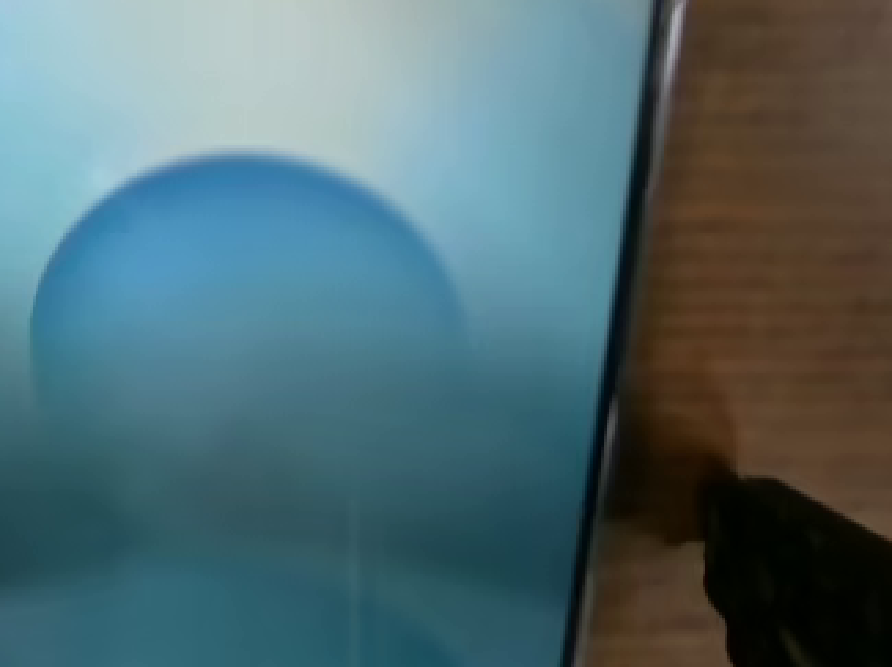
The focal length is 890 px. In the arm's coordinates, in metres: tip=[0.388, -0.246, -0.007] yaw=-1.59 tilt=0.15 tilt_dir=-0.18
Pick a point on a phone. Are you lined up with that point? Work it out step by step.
Phone: at (248, 67)
Spot straight below the gripper: (306, 517)
Error right in the picture ≈ -0.006 m
Error up in the picture ≈ 0.049 m
Picture right, in the arm's axes = (cos(yaw), sin(yaw)) = (cos(-1.59), sin(-1.59)) = (-0.019, -1.000)
Picture up, in the arm's axes = (-sin(yaw), cos(yaw)) = (1.000, -0.019)
Move = error right × picture right + error up × picture up = -0.006 × (-0.019, -1.000) + 0.049 × (1.000, -0.019) = (0.049, 0.005) m
New position = tip + move = (0.388, -0.246) + (0.049, 0.005) = (0.437, -0.241) m
Distance to move = √(0.049² + 0.005²) = 0.049 m
Lined up (within 0.02 m)? 0.049 ≥ 0.02, so no
